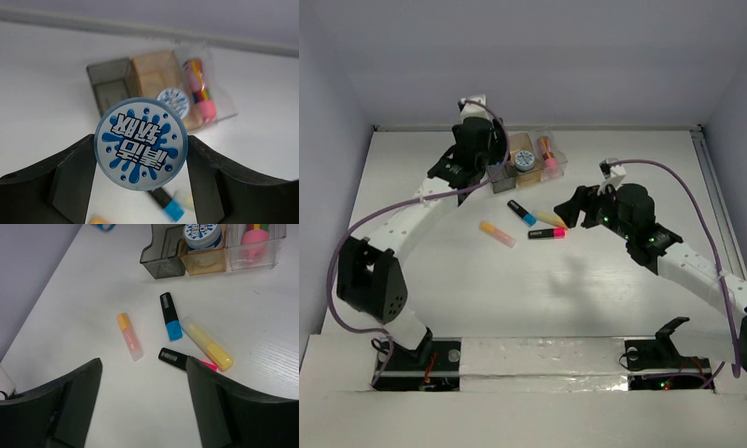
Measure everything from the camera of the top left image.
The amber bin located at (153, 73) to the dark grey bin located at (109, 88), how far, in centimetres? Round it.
10 cm
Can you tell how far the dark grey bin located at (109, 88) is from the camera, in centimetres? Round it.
41 cm
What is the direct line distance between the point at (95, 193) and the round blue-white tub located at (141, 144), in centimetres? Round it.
26 cm
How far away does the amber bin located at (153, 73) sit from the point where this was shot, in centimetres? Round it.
37 cm
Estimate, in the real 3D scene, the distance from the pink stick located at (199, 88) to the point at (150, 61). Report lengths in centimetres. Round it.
11 cm
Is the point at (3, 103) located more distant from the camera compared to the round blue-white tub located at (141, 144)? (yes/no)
Yes
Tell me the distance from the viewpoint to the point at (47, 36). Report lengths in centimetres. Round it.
42 cm
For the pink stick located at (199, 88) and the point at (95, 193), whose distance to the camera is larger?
The pink stick located at (199, 88)
